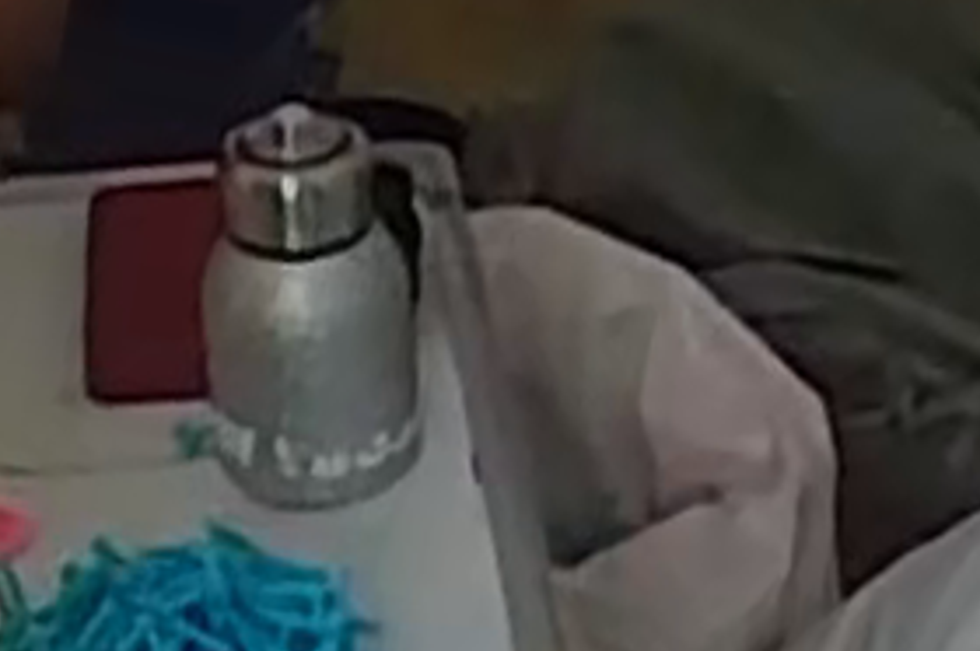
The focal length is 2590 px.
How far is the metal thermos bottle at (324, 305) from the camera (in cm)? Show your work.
Edges: (301, 102), (311, 509)
True size ≈ 14.3 cm
Size in the image = √((311 − 301)² + (509 − 102)²) = 407 px
Depth = focal length × true size / size in the image = 2590 × 14.3 / 407 = 91.0 cm
